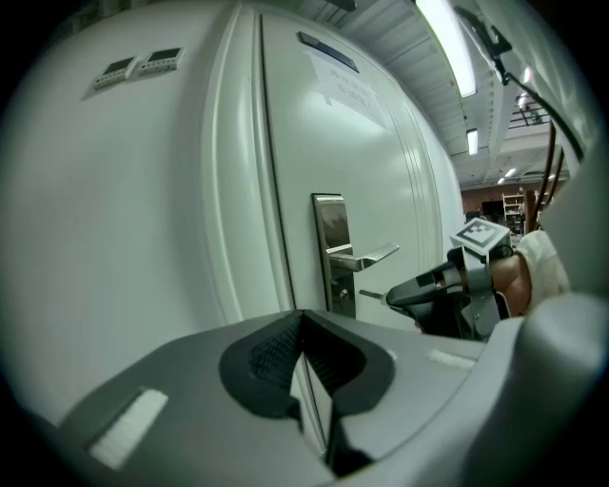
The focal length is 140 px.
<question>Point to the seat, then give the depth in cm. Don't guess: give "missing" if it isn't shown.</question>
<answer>missing</answer>
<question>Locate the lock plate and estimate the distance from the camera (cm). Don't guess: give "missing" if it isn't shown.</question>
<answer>(329,250), 24.3 cm</answer>
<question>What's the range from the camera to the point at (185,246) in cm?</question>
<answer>14.9</answer>
